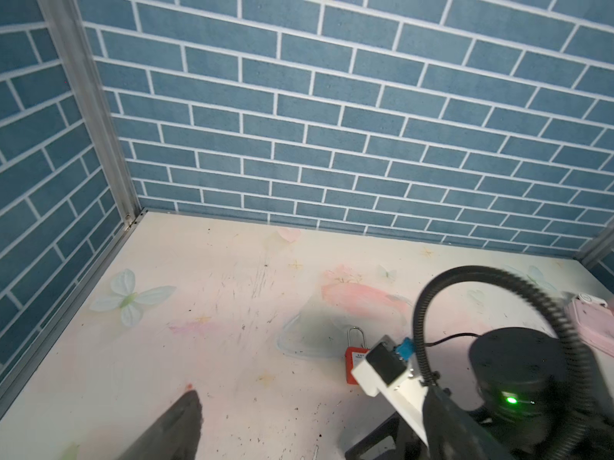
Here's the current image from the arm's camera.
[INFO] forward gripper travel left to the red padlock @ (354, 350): 226 millimetres
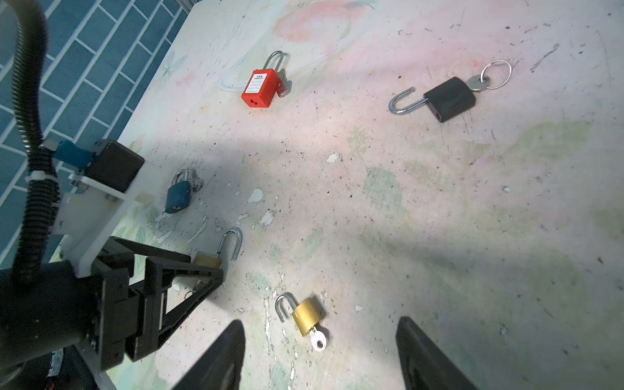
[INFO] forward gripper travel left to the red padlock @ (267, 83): 274 millimetres
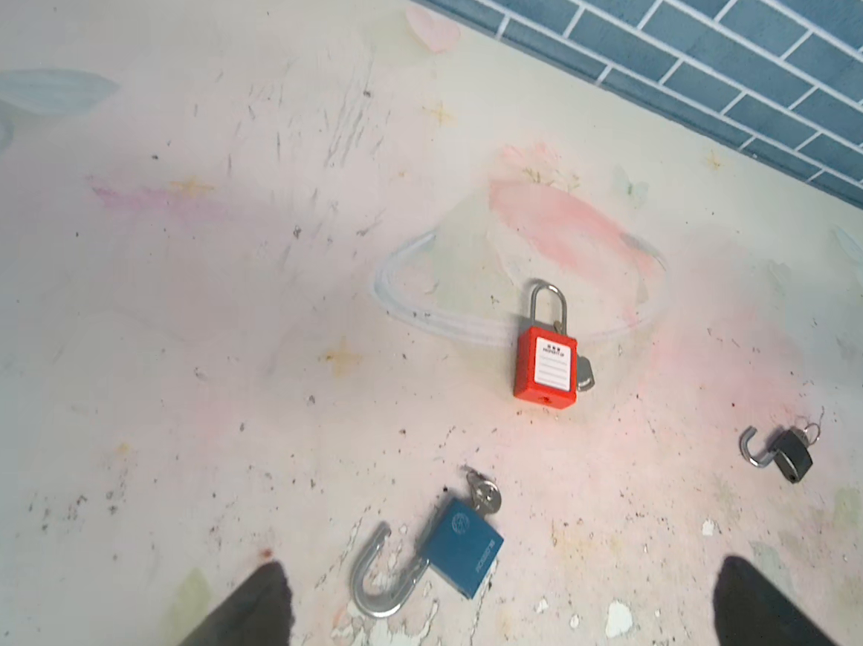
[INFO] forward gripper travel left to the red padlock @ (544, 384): 214 millimetres
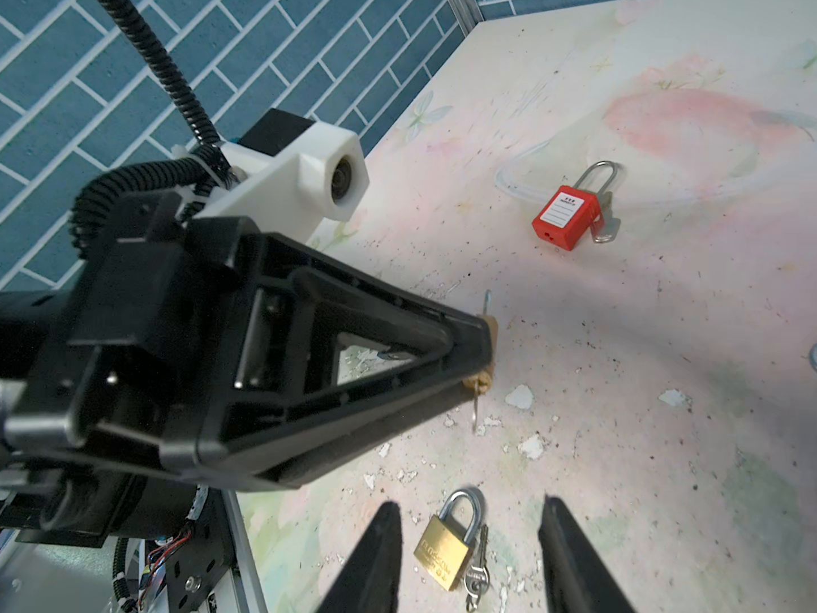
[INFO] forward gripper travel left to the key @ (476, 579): 79 millimetres
